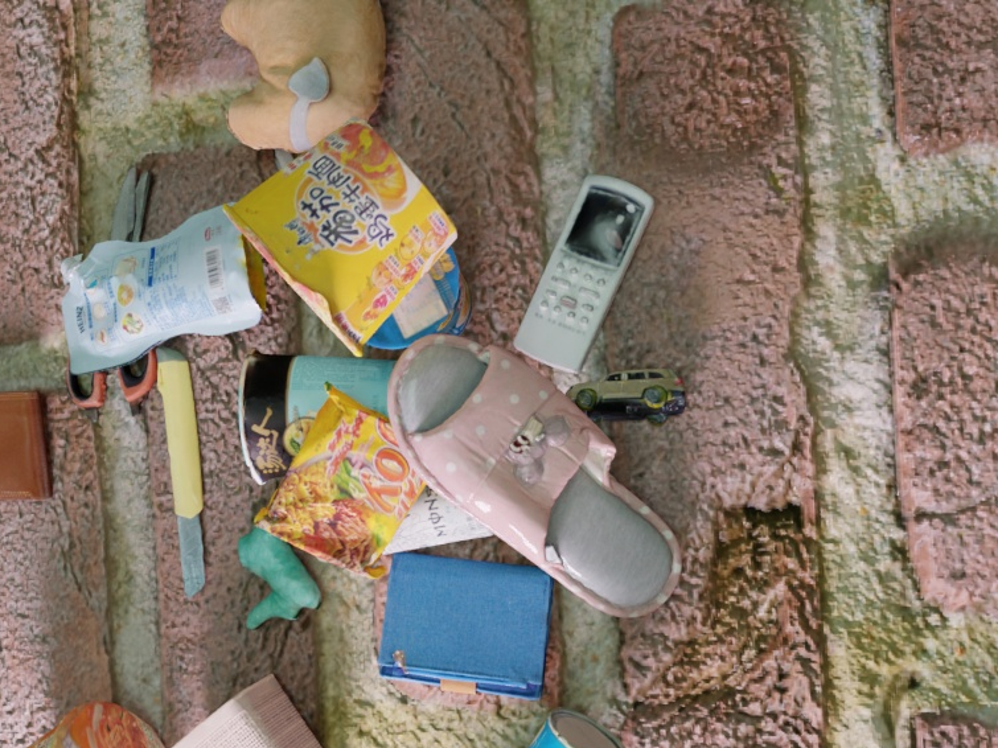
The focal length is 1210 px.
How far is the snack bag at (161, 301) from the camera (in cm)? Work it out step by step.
Edges: (63, 316), (260, 259)
Actual size ≈ 17.4 cm
Size in pixels = √((260 - 63)² + (316 - 259)²) = 205 px
Depth = focal length × actual size / size in pixels = 1210 × 17.4 / 205 = 102.7 cm
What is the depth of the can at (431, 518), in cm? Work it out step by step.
Edges: (382, 553), (492, 533)
Actual size ≈ 8.9 cm
Size in pixels = √((492 - 382)² + (553 - 533)²) = 112 px
Depth = focal length × actual size / size in pixels = 1210 × 8.9 / 112 = 96.2 cm
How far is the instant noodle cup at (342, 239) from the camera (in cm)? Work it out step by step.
Edges: (272, 176), (398, 310)
Actual size ≈ 12.6 cm
Size in pixels = √((398 - 272)² + (310 - 176)²) = 184 px
Depth = focal length × actual size / size in pixels = 1210 × 12.6 / 184 = 82.9 cm
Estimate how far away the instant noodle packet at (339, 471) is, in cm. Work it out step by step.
Edges: (385, 418), (309, 554)
Actual size ≈ 11.7 cm
Size in pixels = √((385 - 309)² + (554 - 418)²) = 156 px
Depth = focal length × actual size / size in pixels = 1210 × 11.7 / 156 = 90.8 cm
